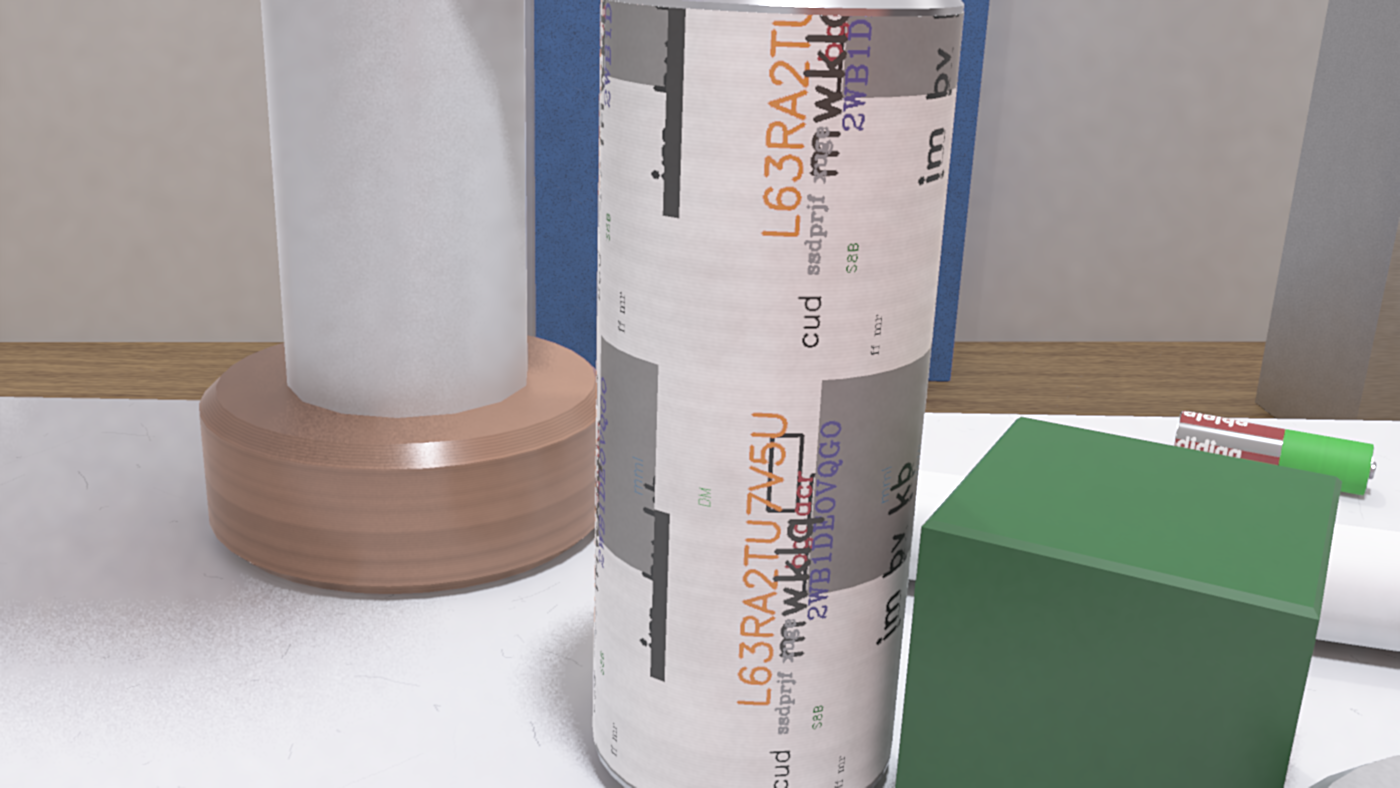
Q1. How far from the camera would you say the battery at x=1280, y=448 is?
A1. Its depth is about 36.4 centimeters.

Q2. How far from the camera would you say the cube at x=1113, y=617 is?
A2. Its depth is about 19.2 centimeters.

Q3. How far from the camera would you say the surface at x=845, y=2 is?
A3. Its depth is about 17.3 centimeters.

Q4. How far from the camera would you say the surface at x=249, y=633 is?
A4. Its depth is about 27.2 centimeters.

